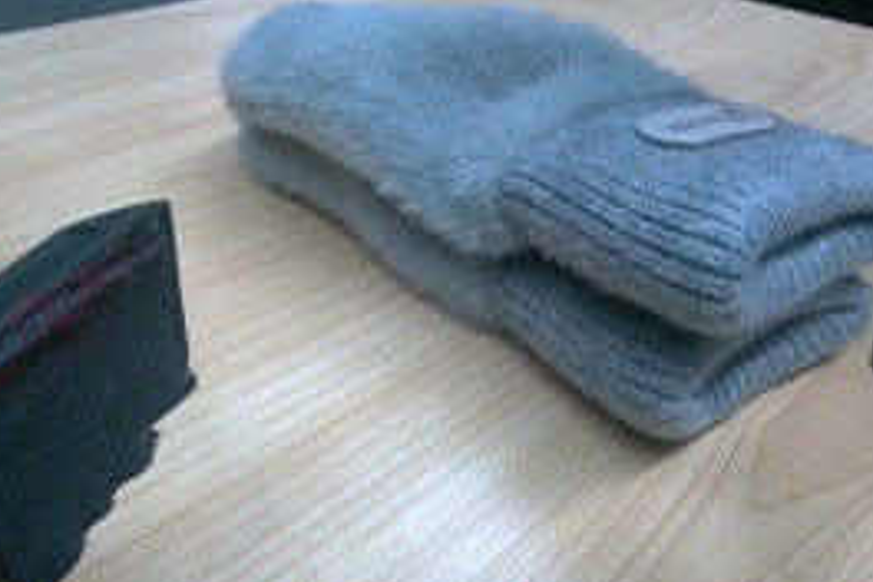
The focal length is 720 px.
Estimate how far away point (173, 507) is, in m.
0.152
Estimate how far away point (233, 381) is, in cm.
18.5
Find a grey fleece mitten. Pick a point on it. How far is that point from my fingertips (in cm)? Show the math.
Where the fingertips would meet: pixel (524, 256), depth ≈ 11.4 cm
Grey fleece mitten: pixel (481, 104), depth ≈ 19.7 cm
Ahead = object depth - fingertip depth = 19.7 - 11.4 = 8.3 cm
Right of the fingertips ≈ -0.5 cm
Down from the fingertips ≈ -3.6 cm
Distance = √(ahead² + right² + down²) = √(8.3² + (-0.5)² + (-3.6)²) = 9.1 cm
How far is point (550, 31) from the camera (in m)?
0.215
